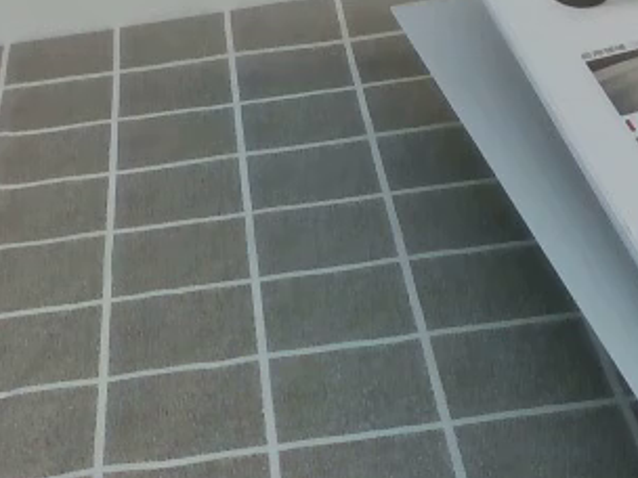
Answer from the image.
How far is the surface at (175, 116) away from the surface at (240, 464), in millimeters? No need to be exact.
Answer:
about 197 millimeters
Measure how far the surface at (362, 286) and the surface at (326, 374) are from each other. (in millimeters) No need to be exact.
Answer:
about 42 millimeters
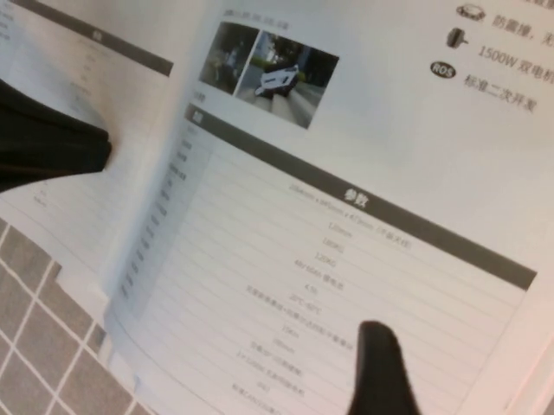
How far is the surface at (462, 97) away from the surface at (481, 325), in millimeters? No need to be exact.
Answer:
about 91 millimeters
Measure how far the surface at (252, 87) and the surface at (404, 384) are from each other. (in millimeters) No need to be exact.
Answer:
about 190 millimeters
